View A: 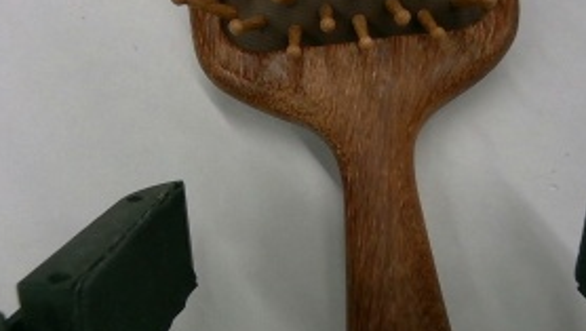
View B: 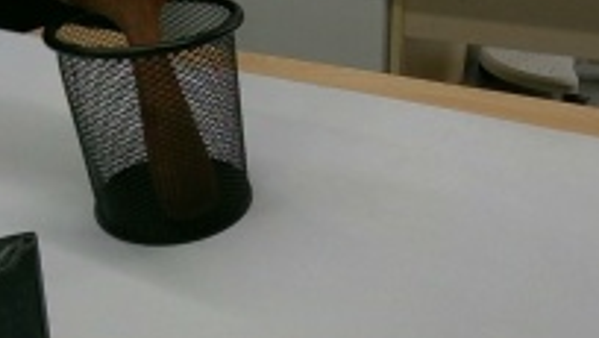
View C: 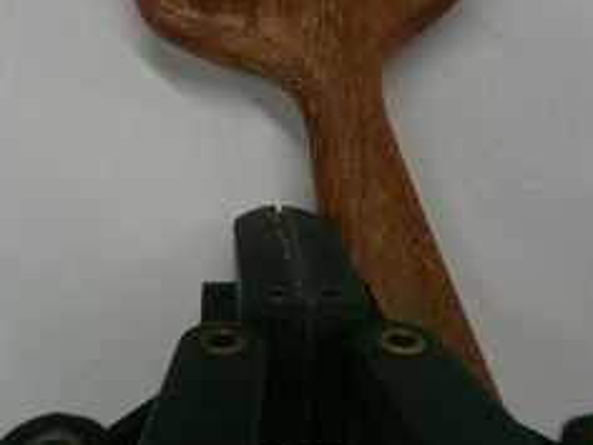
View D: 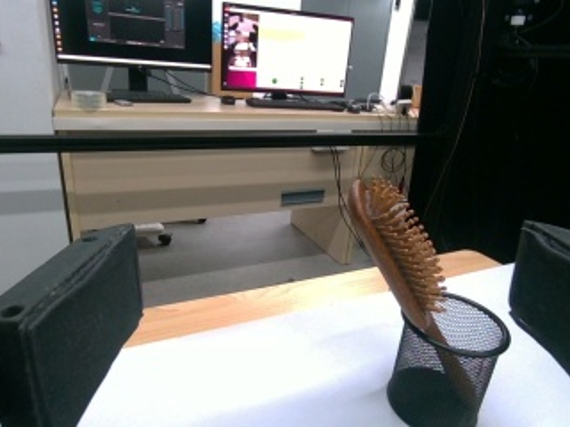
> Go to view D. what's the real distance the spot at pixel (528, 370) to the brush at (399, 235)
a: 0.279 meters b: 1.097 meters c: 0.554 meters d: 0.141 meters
a
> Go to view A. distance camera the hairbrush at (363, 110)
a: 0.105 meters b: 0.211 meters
a
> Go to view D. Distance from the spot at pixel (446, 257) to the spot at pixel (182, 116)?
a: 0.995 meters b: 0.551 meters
a
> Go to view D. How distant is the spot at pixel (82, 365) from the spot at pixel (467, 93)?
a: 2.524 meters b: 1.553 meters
b
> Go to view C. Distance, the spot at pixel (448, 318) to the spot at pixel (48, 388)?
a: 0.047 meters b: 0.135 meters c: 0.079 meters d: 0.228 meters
c
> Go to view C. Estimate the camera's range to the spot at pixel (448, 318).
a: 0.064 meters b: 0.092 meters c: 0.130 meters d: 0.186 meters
b
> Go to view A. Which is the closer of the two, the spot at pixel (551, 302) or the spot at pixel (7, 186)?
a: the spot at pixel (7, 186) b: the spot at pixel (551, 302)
b
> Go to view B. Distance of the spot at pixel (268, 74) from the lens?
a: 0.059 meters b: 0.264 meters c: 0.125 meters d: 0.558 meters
d
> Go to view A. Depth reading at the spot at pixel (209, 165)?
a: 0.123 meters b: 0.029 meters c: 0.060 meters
a
